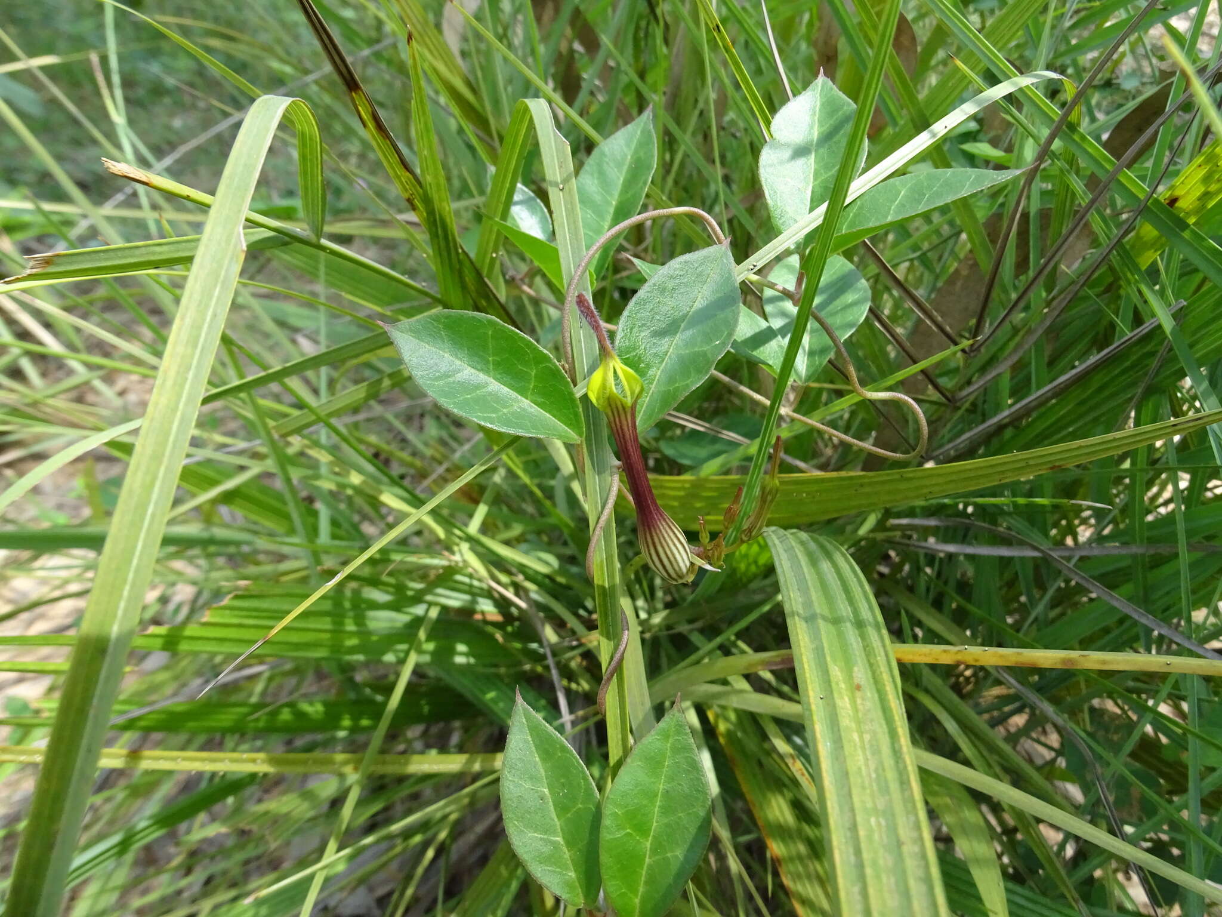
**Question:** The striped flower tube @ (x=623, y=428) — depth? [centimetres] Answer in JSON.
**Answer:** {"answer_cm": 12.8}

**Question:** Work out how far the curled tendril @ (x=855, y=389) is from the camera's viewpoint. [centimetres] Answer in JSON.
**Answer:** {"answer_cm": 15.7}

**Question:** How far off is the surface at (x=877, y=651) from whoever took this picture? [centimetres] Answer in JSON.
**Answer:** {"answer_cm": 14.1}

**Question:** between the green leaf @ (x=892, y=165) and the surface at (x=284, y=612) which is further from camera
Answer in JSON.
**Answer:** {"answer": "surface at (x=284, y=612)"}

